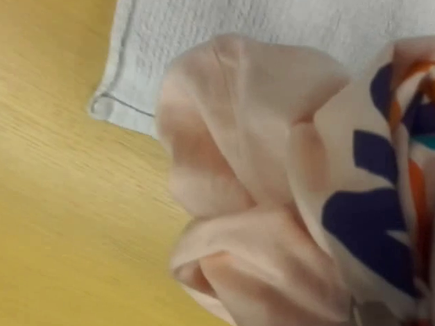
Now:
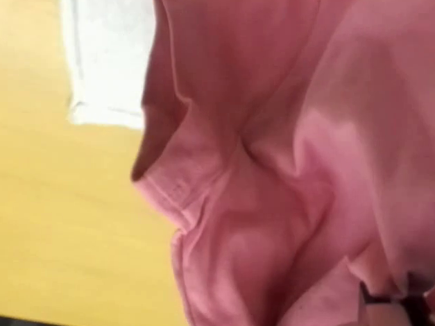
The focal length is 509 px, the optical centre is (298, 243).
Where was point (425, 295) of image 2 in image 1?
on the gripper
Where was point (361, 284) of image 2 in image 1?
moved
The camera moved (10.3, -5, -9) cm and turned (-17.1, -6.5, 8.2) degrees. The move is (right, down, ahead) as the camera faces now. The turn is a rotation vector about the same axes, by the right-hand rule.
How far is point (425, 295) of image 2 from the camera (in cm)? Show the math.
In image 1: it moves with the camera, so can't triangulate
Estimated depth ~ 15.1 cm
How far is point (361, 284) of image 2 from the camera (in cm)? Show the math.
In image 1: it moved, so can't triangulate
Estimated depth ~ 15.9 cm
